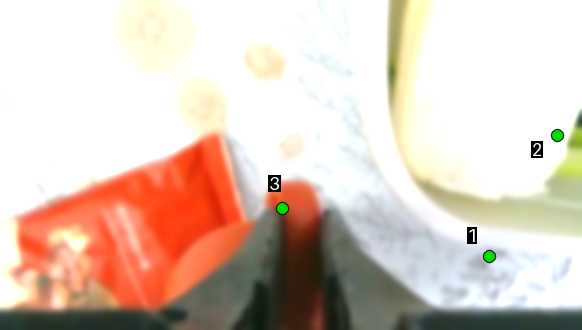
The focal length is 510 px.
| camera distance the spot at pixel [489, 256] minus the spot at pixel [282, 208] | 6.1 in |
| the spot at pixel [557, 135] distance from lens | 7.3 in |
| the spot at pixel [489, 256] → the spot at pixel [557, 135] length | 5.1 in |
